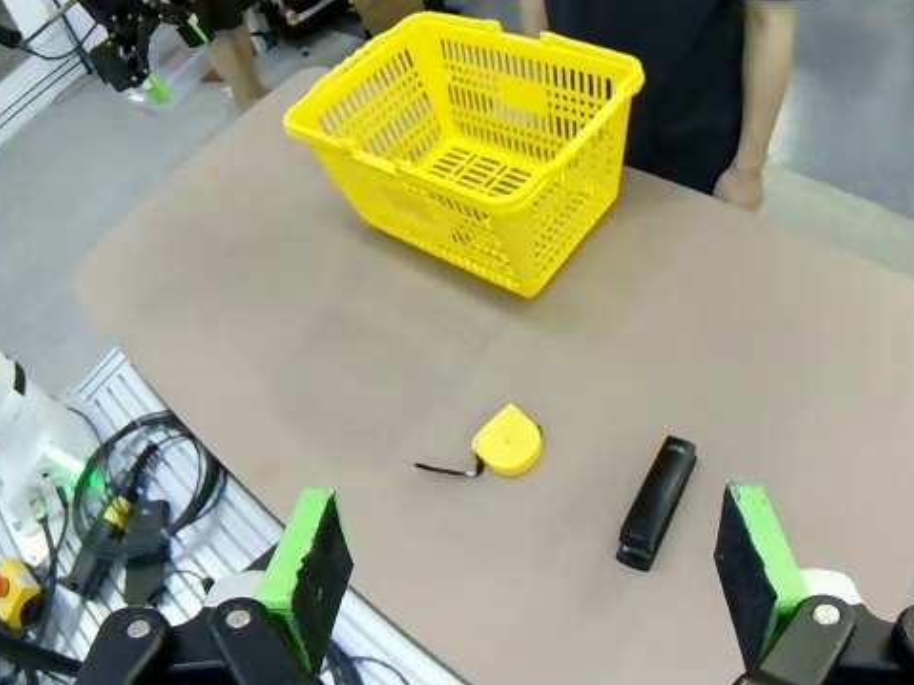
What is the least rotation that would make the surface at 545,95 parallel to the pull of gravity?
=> 8°
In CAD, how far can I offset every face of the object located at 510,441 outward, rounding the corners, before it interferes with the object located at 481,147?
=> 12.1 cm
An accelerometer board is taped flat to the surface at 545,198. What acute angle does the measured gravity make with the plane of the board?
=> 15°
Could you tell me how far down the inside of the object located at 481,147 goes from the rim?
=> 18.6 cm
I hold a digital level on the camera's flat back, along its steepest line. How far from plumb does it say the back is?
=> 53°
